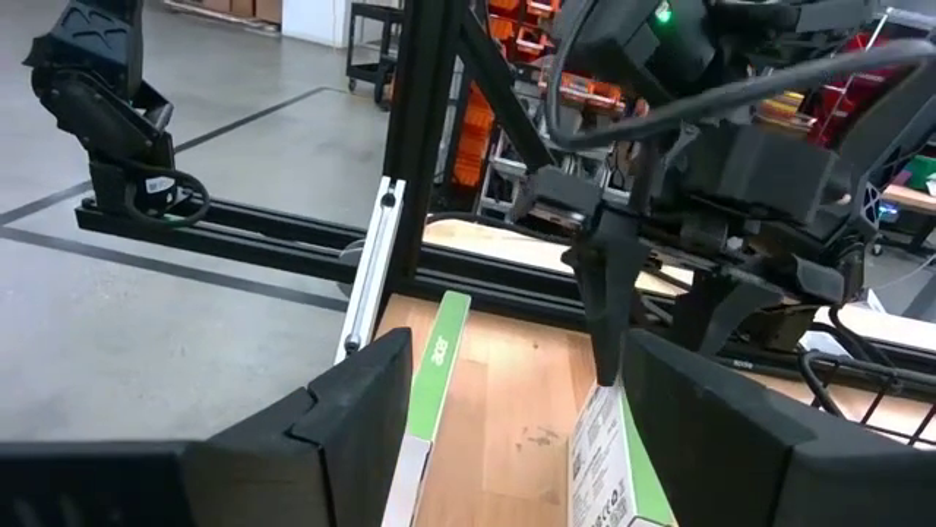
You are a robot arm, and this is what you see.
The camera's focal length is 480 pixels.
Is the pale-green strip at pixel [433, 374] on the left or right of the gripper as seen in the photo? Left.
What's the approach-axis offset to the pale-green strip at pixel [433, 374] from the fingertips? About 10.0 centimeters.
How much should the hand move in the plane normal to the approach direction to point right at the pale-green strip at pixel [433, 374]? 2.7 centimeters left, 7.3 centimeters down.
